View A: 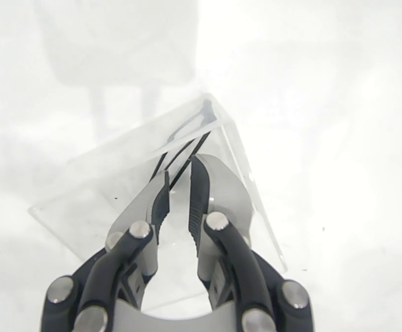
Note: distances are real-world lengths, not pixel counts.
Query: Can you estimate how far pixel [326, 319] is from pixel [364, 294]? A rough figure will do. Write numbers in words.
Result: five centimetres
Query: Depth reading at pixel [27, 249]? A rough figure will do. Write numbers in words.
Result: fifteen centimetres
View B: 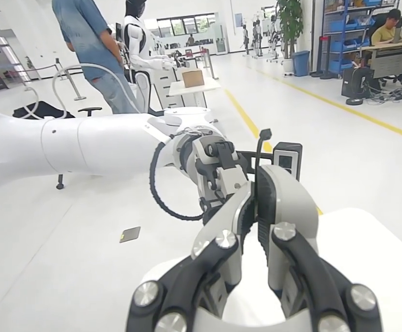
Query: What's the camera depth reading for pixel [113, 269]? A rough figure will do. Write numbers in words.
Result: one hundred fifty centimetres
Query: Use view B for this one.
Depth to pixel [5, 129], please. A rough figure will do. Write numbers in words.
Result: thirty-six centimetres
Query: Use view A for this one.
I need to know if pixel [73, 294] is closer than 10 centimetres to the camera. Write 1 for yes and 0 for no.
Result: 1
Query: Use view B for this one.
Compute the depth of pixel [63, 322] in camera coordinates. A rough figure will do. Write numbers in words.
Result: one hundred twenty-nine centimetres
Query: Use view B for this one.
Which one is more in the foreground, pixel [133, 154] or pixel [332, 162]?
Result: pixel [133, 154]
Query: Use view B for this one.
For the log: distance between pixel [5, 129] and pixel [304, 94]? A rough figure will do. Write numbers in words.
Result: four hundred twenty-eight centimetres
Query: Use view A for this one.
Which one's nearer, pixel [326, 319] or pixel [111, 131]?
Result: pixel [111, 131]
